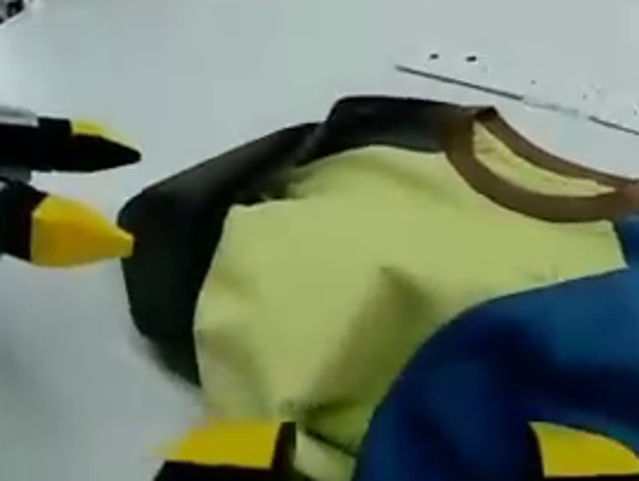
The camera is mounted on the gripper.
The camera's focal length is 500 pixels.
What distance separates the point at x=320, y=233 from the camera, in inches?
About 7.7 in.
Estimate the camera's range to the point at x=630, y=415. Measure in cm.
I'd estimate 13.7 cm.
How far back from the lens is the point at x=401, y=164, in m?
The point at x=401, y=164 sits about 0.303 m away.
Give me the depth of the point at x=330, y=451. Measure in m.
I'd say 0.153 m.
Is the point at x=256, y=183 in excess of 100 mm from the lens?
Yes.
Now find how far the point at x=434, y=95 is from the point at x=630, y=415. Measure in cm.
Somewhere around 29.6 cm.
